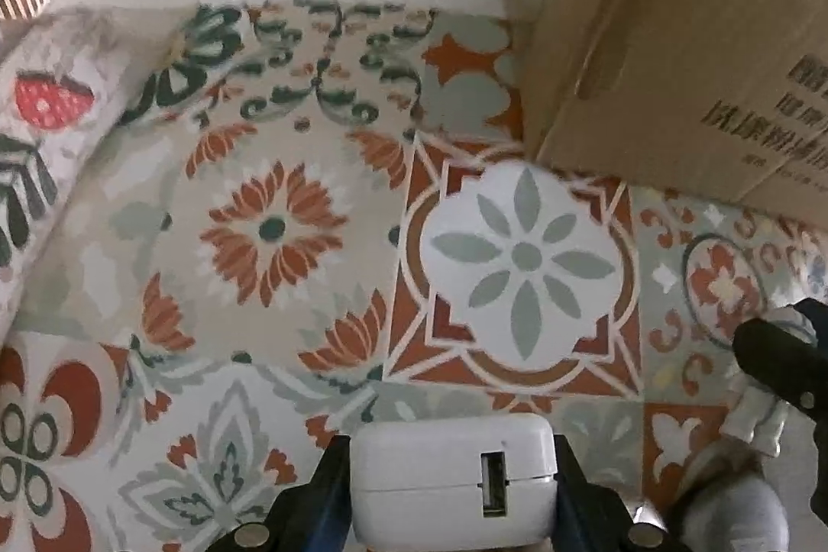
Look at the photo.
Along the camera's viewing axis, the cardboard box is 0.10 metres out.
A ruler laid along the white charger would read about 0.04 metres.
